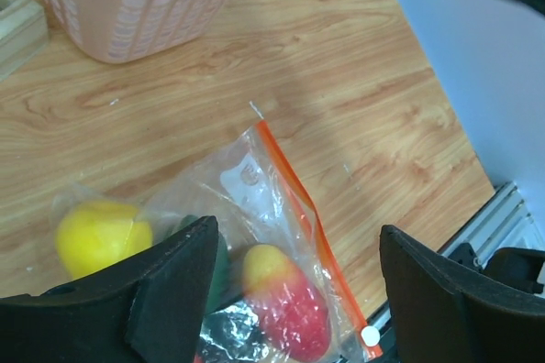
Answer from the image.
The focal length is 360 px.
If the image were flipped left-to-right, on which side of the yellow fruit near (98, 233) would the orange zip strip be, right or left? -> left
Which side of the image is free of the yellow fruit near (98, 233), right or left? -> right
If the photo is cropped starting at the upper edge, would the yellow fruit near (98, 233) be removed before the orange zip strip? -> no
